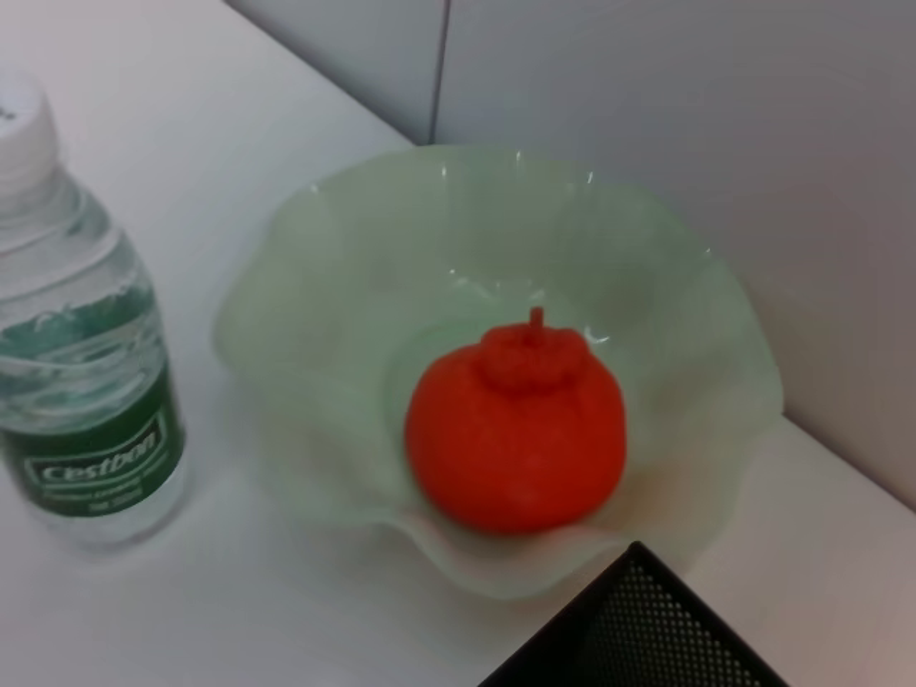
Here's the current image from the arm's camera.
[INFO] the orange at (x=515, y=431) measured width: 88 mm
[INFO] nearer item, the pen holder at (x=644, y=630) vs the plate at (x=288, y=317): The pen holder
